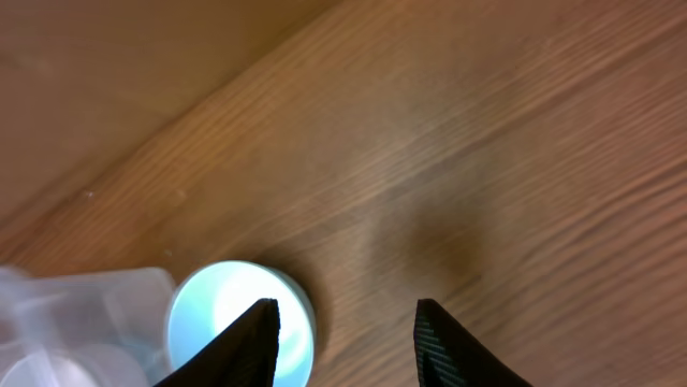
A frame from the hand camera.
Does the light blue bowl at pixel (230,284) lie closer than 10 cm to the tips of the claw?
Answer:
No
